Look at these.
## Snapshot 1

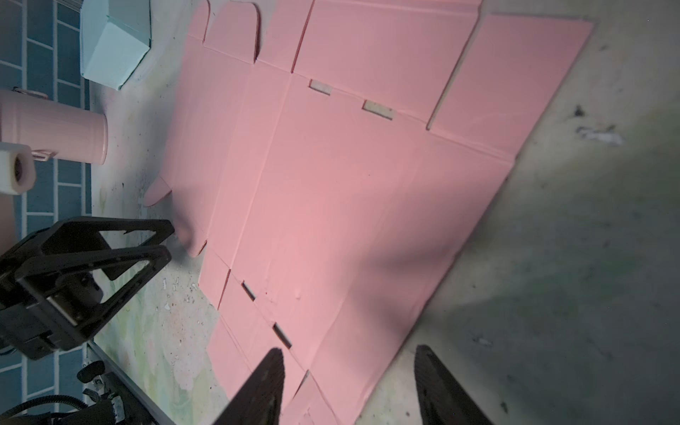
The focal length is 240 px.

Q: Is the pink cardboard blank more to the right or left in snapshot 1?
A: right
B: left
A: A
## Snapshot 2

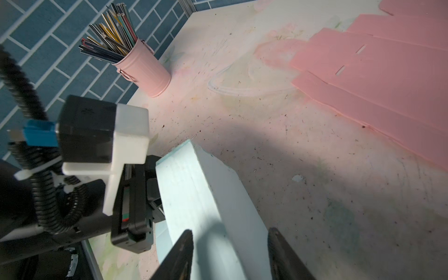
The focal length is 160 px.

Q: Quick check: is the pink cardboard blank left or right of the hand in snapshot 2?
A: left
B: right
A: B
